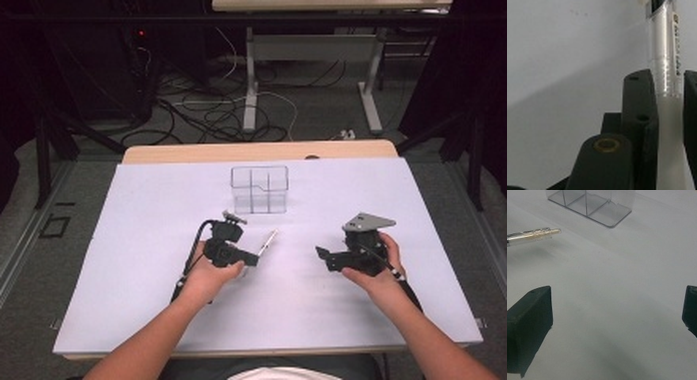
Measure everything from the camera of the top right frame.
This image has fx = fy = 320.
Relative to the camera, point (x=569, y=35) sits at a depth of 13.5 centimeters.
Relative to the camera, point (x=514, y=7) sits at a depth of 13.2 centimeters.
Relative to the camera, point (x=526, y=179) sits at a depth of 12.2 centimeters.
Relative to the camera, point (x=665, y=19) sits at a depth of 9.7 centimeters.
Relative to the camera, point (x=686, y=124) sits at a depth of 9.4 centimeters.
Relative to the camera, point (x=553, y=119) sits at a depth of 12.8 centimeters.
